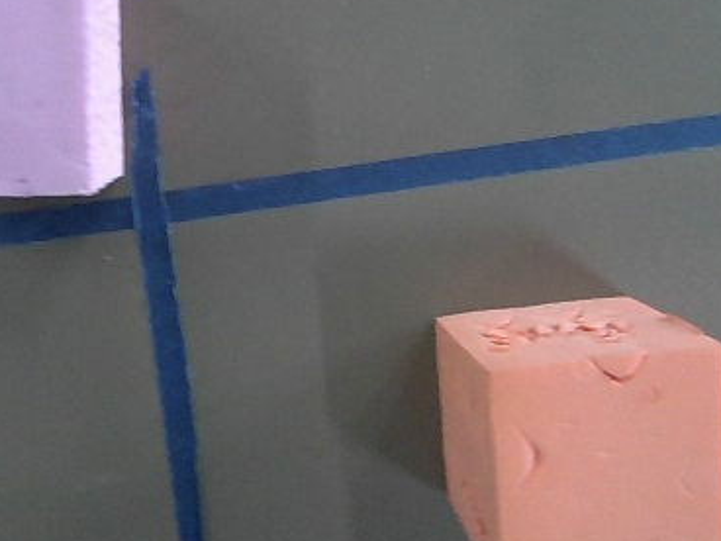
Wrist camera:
Please report the distance between the lens and point x=59, y=126. In centimeters, please.
Answer:
19.9
Guess how far point x=271, y=71 is from the lens. In centimeters, please.
Answer:
26.2
Please report the distance between the lens and point x=686, y=302. In centimeters, please.
Answer:
29.5
Find the real distance, not the image one, between point x=140, y=485 and point x=610, y=155. In centimeters, please.
Answer:
17.5
